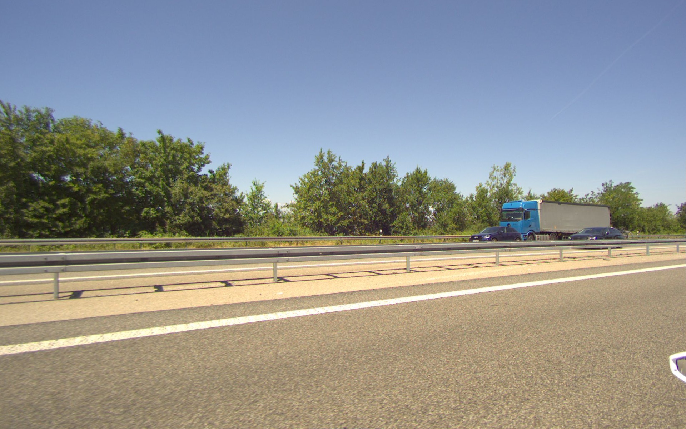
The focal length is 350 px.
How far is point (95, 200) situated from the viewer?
24.3m

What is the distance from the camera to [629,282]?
27.8 ft

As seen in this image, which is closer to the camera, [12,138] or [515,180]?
[12,138]

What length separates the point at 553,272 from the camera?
9710 mm

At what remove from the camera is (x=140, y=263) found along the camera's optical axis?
655 centimetres

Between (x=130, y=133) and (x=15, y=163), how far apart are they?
23.0 ft

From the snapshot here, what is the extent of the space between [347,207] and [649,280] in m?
29.7

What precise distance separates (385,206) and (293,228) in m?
10.8

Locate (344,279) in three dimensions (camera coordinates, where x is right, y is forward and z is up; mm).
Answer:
(-14, 7987, -1349)

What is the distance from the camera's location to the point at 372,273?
9.04 m

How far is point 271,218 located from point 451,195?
23521mm

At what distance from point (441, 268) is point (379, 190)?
27583 millimetres

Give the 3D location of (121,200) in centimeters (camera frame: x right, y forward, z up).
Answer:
(-1606, 2521, 115)

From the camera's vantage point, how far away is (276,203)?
3606 centimetres

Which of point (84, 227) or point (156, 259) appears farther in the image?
point (84, 227)

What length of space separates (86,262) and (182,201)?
22.0 metres

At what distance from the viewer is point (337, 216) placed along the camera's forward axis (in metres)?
35.9

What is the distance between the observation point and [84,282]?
24.0 ft

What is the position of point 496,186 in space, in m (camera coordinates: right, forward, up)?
(21.86, 51.12, 4.35)

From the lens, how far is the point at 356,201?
144ft

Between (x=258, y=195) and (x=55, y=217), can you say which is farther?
(x=258, y=195)

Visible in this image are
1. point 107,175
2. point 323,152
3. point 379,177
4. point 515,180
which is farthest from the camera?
point 515,180

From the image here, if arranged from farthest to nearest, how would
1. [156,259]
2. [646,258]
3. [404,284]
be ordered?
[646,258] → [404,284] → [156,259]
